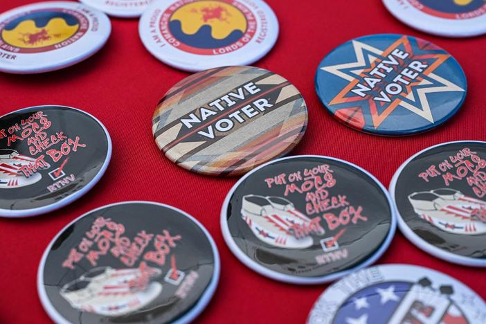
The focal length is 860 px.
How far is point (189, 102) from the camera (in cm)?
31.9
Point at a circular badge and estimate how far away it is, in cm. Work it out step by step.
Location: (308, 219)
Opposite edges: (221, 221), (394, 217)
Apparent size = sqrt((394 - 221)^2 + (221 - 217)^2) = 173 px
Real size ≈ 5.7 cm
Depth = focal length * real size / apparent size = 860 * 5.7 / 173 = 28.3 cm
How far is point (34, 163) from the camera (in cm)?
29.9
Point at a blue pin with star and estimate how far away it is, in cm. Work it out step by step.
Location: (391, 84)
Opposite edges: (316, 80), (466, 88)
Apparent size = sqrt((466 - 316)^2 + (88 - 80)^2) = 150 px
Real size ≈ 5.6 cm
Depth = focal length * real size / apparent size = 860 * 5.6 / 150 = 32.1 cm
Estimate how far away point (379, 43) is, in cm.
34.1
